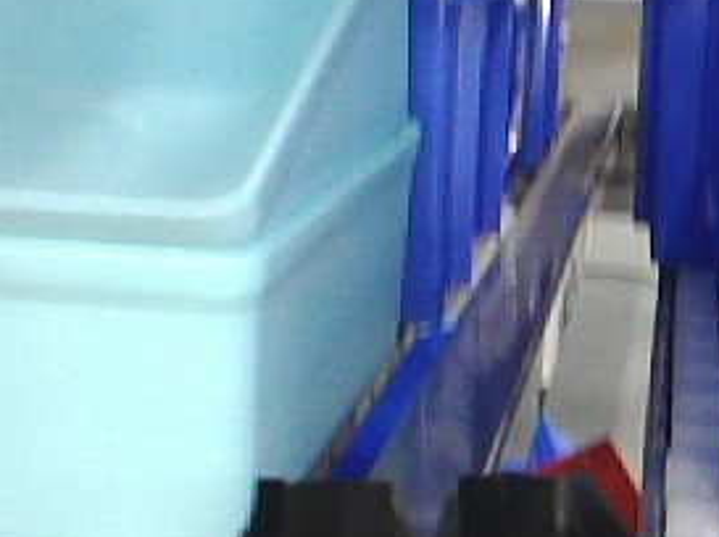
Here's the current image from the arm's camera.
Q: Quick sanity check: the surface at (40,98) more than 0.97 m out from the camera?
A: no
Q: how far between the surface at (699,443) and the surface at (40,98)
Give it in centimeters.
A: 33 cm
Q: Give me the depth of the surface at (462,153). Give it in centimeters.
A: 59 cm
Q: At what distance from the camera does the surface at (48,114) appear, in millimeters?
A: 598 mm
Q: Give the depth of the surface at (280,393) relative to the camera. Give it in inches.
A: 16 in
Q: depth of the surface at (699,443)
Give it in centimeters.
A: 51 cm
